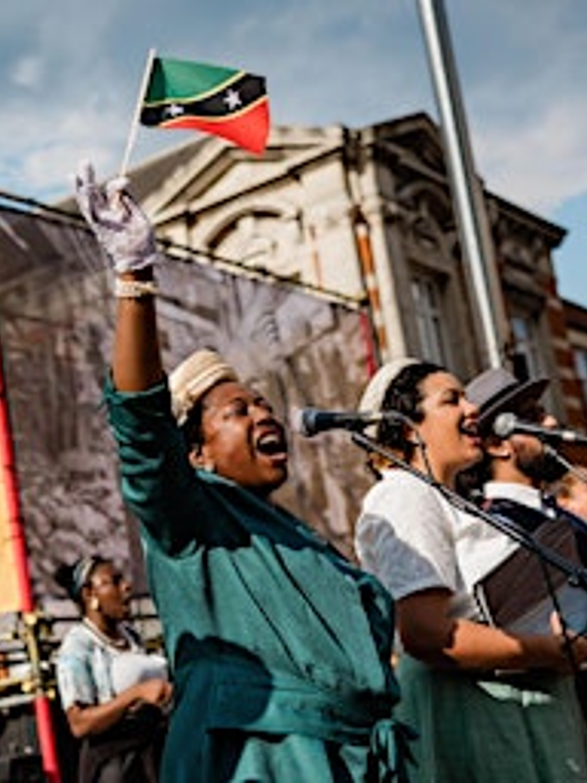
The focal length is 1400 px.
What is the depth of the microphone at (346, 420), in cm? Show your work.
Edge pixels: (296, 421), (409, 421)
Actual span parallel to the image plane ≈ 31.8 cm
Span in pixels = 409 − 296 = 113 px
Depth = focal length × actual span ÷ span in pixels = 1400 × 31.8 ÷ 113 = 394.0 cm
